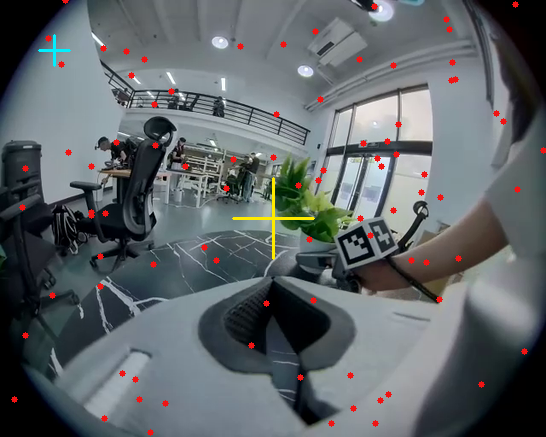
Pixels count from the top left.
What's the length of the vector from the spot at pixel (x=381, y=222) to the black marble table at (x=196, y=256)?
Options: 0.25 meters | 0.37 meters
0.37 meters
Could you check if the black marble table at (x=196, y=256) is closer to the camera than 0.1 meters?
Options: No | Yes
No
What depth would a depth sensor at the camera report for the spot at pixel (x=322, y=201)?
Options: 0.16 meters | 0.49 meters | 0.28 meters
0.28 meters
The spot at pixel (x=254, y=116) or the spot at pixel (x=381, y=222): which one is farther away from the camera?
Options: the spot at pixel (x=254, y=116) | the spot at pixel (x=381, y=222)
the spot at pixel (x=254, y=116)
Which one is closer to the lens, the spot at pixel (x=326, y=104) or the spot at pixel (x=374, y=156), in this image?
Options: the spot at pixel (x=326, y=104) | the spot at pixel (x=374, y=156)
the spot at pixel (x=374, y=156)
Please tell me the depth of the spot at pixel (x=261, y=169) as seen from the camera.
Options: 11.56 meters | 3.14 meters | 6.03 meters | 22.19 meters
6.03 meters
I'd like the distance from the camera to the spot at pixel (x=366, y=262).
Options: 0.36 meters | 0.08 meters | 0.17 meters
0.17 meters
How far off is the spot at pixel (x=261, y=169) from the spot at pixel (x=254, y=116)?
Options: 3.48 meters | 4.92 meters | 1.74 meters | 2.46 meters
2.46 meters
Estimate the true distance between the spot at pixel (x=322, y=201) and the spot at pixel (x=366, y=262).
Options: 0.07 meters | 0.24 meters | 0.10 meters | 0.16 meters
0.16 meters
